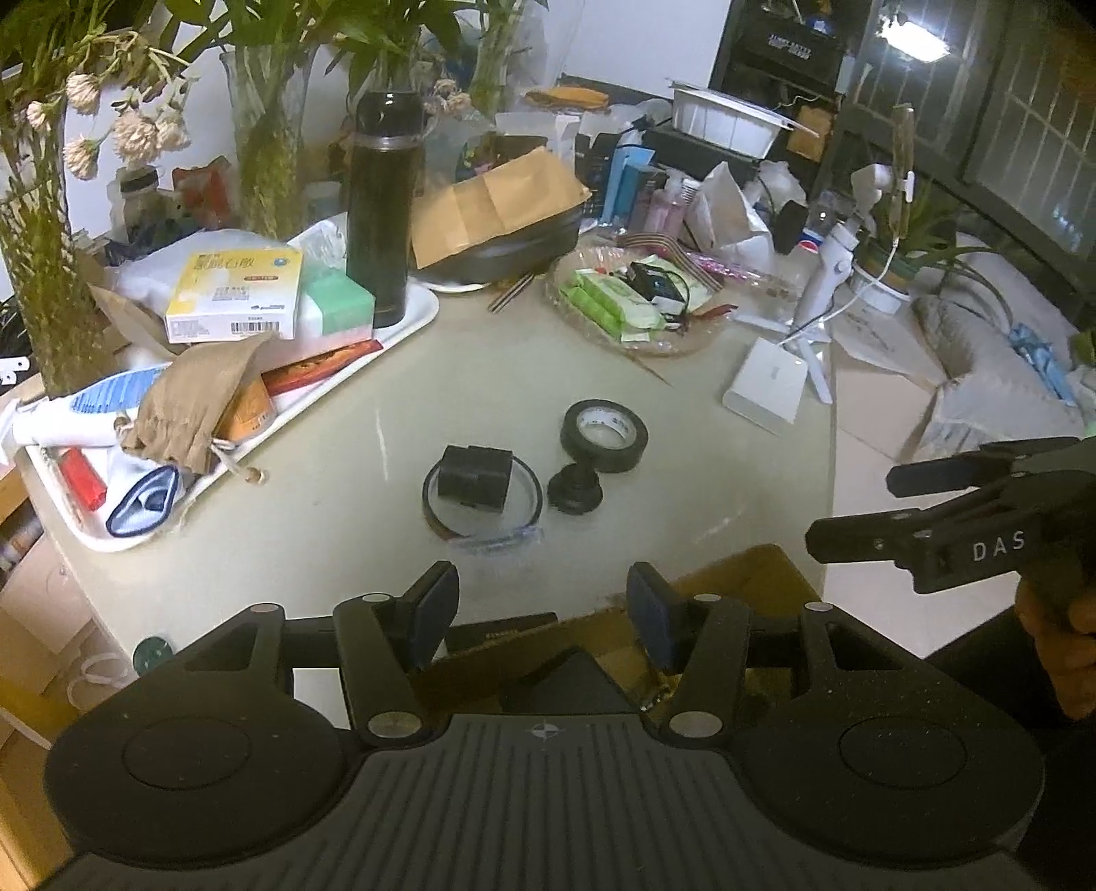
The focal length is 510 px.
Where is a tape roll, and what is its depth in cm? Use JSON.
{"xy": [603, 434], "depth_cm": 45.0}
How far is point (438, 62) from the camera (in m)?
0.42
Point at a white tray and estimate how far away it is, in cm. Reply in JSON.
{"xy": [420, 314], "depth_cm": 51.6}
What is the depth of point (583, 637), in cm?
25.2
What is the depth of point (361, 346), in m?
0.45
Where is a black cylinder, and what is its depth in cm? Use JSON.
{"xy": [385, 159], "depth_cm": 38.2}
